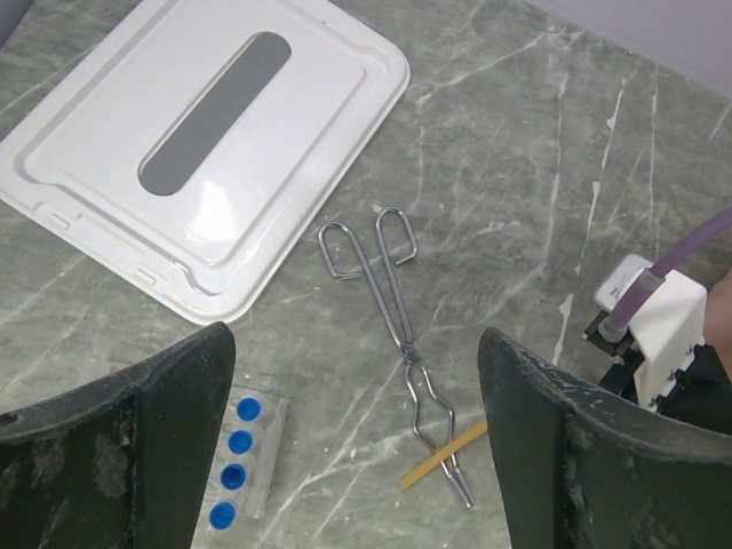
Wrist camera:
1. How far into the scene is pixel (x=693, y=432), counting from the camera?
~7.3 centimeters
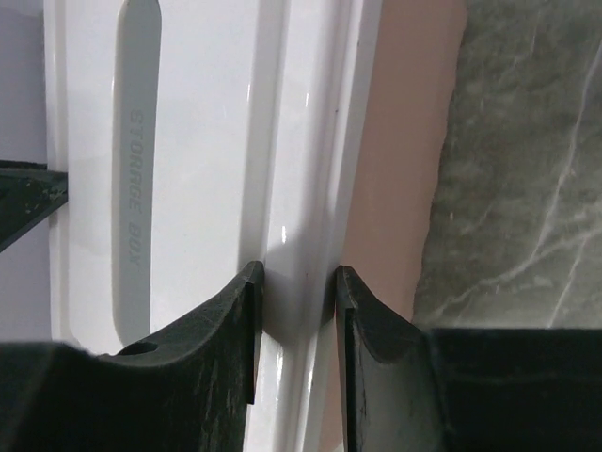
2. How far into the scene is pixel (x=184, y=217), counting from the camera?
~17.4 centimeters
